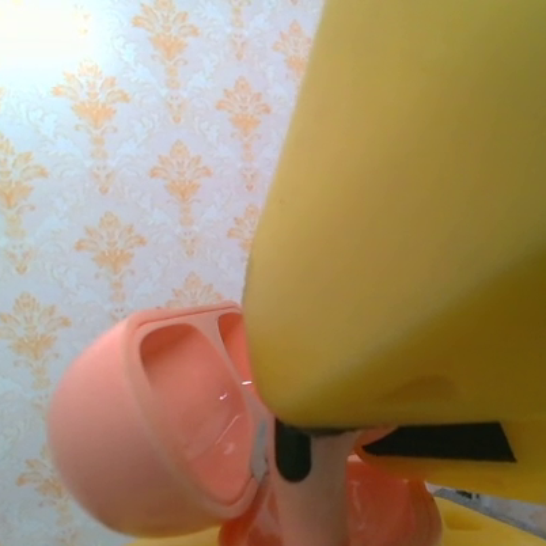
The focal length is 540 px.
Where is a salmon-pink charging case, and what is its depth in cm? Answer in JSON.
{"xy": [136, 387], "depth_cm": 4.8}
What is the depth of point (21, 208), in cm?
41.3
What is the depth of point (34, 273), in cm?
42.5
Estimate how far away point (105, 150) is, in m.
0.45
